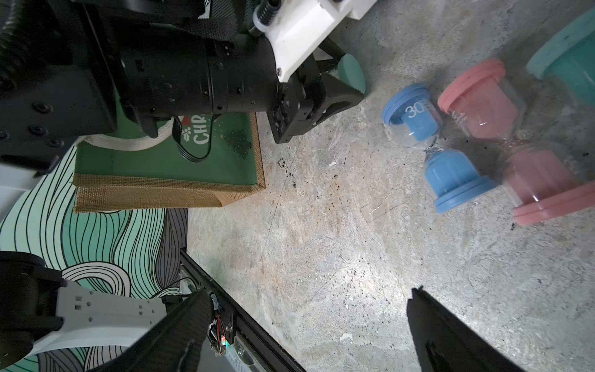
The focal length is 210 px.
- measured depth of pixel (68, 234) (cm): 54.3
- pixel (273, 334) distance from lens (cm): 36.2
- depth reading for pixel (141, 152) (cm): 27.2
